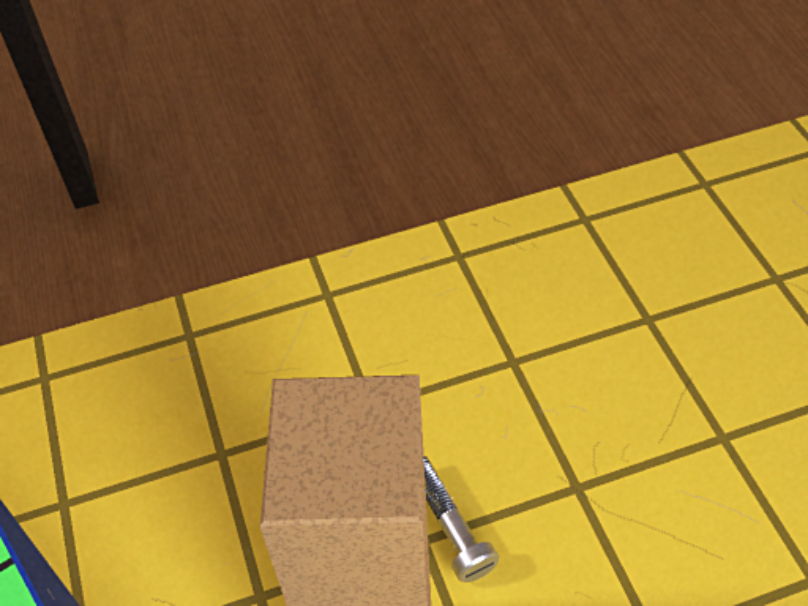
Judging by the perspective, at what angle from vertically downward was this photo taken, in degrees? 38 deg
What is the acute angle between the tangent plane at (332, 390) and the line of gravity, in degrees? 90 deg
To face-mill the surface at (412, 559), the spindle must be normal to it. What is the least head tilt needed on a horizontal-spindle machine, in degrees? 0 deg
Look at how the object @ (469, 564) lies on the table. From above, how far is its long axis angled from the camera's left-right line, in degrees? 63 deg
